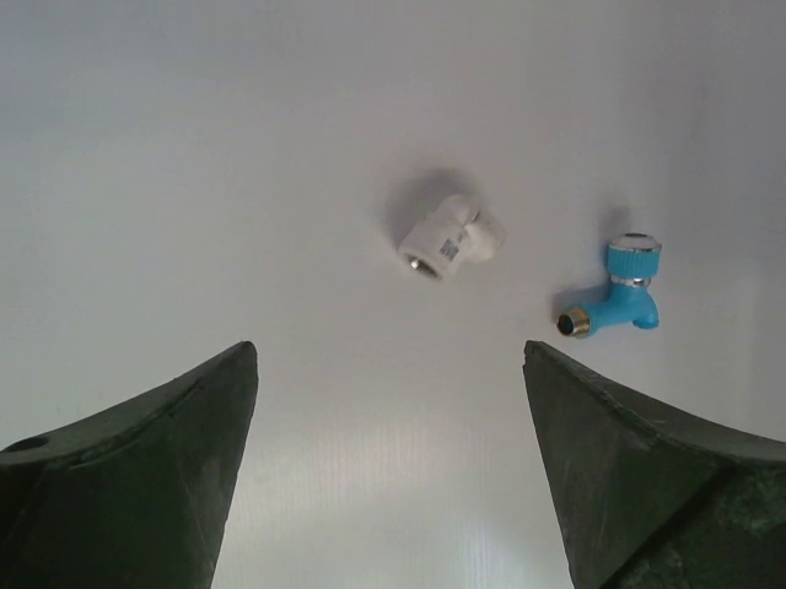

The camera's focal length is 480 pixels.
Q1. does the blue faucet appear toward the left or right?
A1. Right

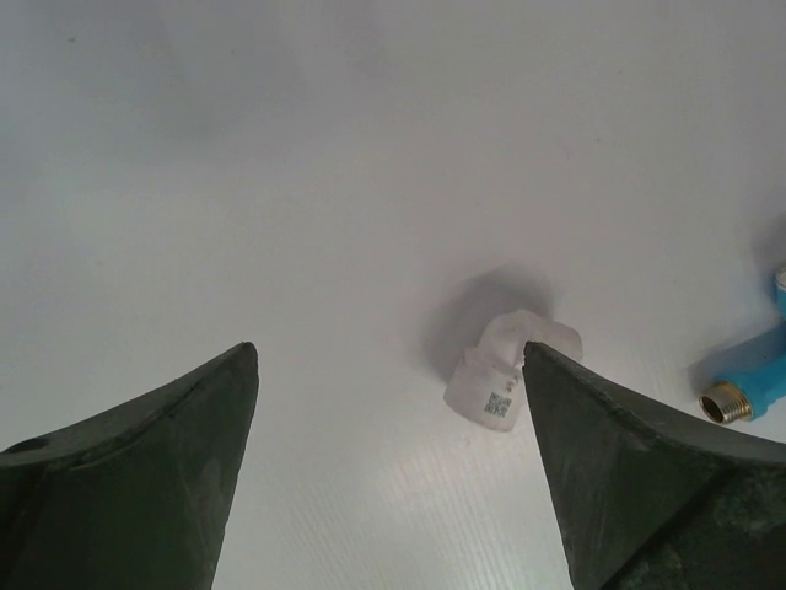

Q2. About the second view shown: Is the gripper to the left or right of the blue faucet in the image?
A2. Left

